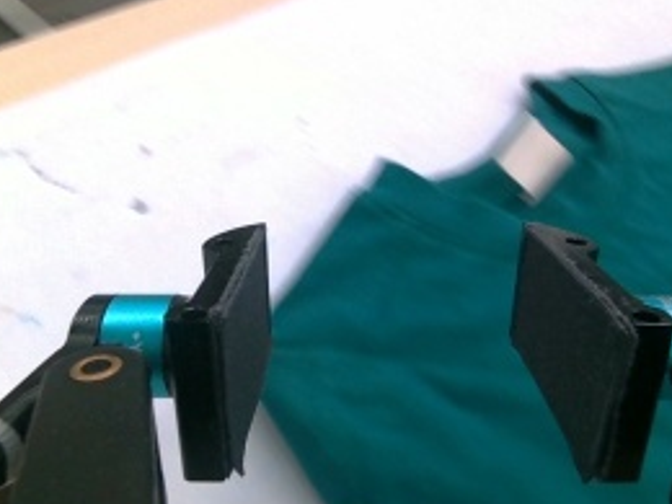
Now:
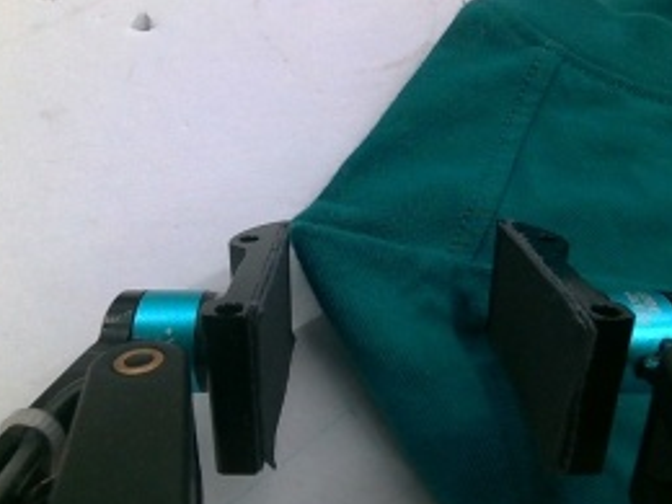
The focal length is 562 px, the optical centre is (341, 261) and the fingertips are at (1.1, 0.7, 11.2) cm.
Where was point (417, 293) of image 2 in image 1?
[322, 385]
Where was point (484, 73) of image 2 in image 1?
[365, 240]
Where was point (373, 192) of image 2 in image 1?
[294, 320]
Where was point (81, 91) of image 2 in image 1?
[99, 258]
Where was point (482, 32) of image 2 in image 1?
[364, 213]
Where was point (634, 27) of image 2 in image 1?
[460, 205]
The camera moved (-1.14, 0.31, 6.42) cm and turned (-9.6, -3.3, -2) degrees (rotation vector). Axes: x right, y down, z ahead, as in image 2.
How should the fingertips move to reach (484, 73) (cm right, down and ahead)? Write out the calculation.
Match in image 1: (365, 240)
Lens distortion: small
Without the rotation = (365, 240) rotated by (9.6, 3.3, 2) degrees = (401, 145)
Disparity in x = 401 − 484 = -83 px
Pixels from centre = 401 − 341 = 60 px
Depth = (focal length × move right − pixels from centre × move ahead) / disparity = (562 × (-1.14) − 60 × 6.42) / (-83) = (-640.68 − 385.2) / (-83) = -1025.88 / (-83) = 12.4 cm
Right of the camera = (x − centre x) × depth / focal length = (484 − 341) × 12.4 / 562 = 3.2 cm
Down from the camera = (y − centre y) × depth / focal length = (73 − 261) × 12.4 / 562 = -4.1 cm
Offset = (right, down, depth) − fingertips = (3.2, -4.1, 12.4) − (1.1, 0.7, 11.2) = (2.1, -4.8, 1.2) cm
Would the fingertips close on that exact spot? no
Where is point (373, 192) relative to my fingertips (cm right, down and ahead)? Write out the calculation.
Match in image 1: (294, 320)
Lens distortion: small
Without the rotation = (294, 320) rotated by (9.6, 3.3, 2) degrees = (326, 224)
Disparity in x = 326 − 373 = -47 px
Pixels from centre = 326 − 341 = -15 px
Depth = (focal length × move right − pixels from centre × move ahead) / disparity = (562 × (-1.14) − (-15) × 6.42) / (-47) = (-640.68 − (-96.3)) / (-47) = -544.38 / (-47) = 11.6 cm
Right of the camera = (x − centre x) × depth / focal length = (373 − 341) × 11.6 / 562 = 0.7 cm
Down from the camera = (y − centre y) × depth / focal length = (192 − 261) × 11.6 / 562 = -1.4 cm
Offset = (right, down, depth) − fingertips = (0.7, -1.4, 11.6) − (1.1, 0.7, 11.2) = (-0.4, -2.1, 0.4) cm
Would the fingertips close on that exact spot? no
